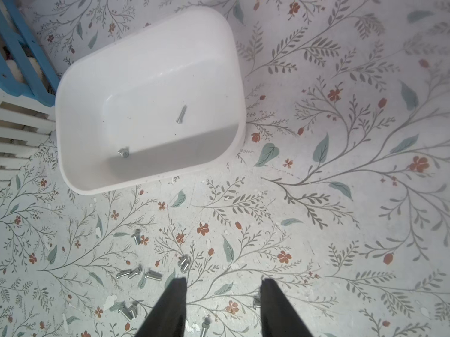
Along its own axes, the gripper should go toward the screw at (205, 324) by 2.3 centimeters to the left and 18.8 centimeters down.
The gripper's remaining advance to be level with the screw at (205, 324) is 9.0 centimeters.
